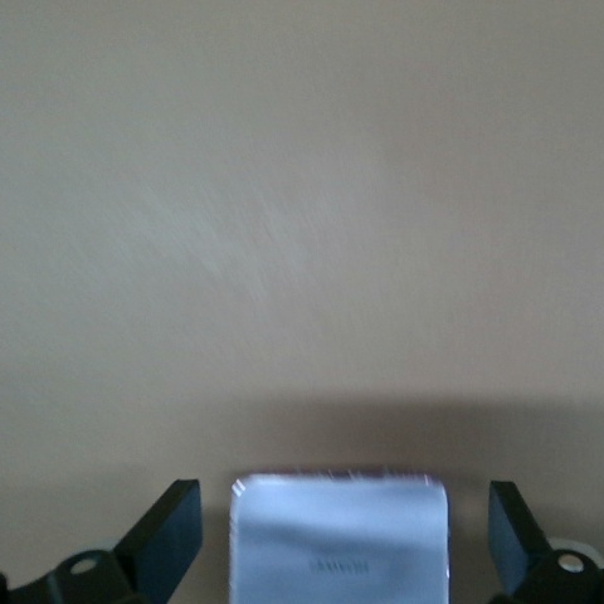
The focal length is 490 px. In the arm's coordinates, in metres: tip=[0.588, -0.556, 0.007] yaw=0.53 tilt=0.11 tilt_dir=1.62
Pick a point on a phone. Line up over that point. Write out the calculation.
Phone: at (340, 555)
Going straight down, the gripper lands at: (345, 491)
Error right in the picture ≈ -0.003 m
Error up in the picture ≈ -0.018 m
Picture right, in the arm's axes = (cos(yaw), sin(yaw)) = (cos(0.53), sin(0.53)) = (0.863, 0.506)
Picture up, in the arm's axes = (-sin(yaw), cos(yaw)) = (-0.506, 0.863)
Move = error right · picture right + error up · picture up = -0.003 · (0.863, 0.506) + (-0.018) · (-0.506, 0.863) = (0.007, -0.017) m
New position = tip + move = (0.588, -0.556) + (0.007, -0.017) = (0.595, -0.573) m
Length of the move = √(0.007² + (-0.017)²) = 0.018 m
Lined up before the move (within 0.02 m)? 0.018 < 0.02, so yes
